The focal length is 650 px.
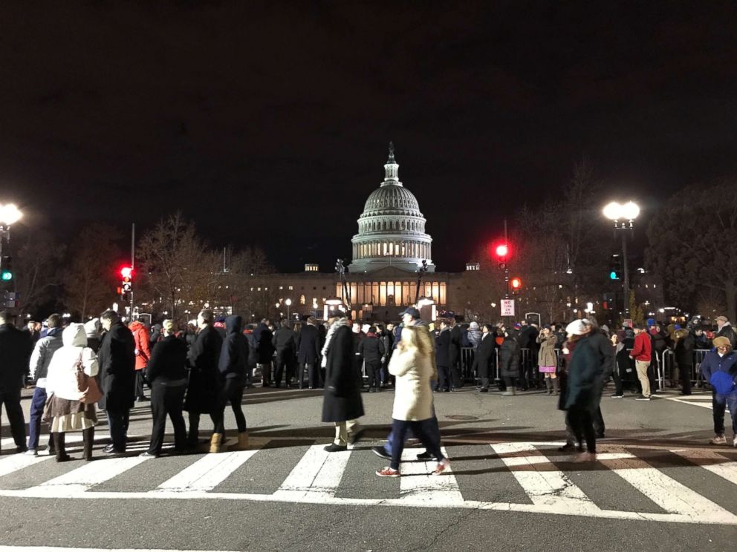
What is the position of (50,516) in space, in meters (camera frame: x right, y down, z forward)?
(-3.02, 2.28, 6.14)

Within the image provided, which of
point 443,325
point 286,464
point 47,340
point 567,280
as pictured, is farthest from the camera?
point 567,280

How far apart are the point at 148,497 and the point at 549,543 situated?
4041mm

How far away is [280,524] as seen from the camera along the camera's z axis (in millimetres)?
5871

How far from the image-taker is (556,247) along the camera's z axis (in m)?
43.9

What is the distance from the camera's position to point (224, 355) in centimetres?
925

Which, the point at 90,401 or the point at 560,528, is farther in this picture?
the point at 90,401

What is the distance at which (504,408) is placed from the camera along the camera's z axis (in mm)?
13586

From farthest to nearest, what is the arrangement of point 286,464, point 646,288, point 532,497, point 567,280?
point 646,288 > point 567,280 > point 286,464 > point 532,497

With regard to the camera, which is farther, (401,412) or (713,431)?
(713,431)

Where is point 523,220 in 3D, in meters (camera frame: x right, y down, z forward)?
(11.16, -3.99, 46.50)

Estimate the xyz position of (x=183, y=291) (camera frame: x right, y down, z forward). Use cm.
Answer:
(-1190, 98, 4159)

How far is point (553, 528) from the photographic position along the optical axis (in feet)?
18.9

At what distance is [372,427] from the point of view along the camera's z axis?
1113cm

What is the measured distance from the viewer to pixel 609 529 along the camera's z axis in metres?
5.75

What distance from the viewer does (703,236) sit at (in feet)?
167

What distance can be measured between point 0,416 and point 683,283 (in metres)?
52.5

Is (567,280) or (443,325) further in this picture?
(567,280)

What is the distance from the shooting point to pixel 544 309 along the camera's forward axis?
47.9m

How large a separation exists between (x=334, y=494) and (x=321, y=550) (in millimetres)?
1640

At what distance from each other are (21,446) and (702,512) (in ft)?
28.9

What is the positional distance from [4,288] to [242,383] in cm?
2482

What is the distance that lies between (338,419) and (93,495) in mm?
3165
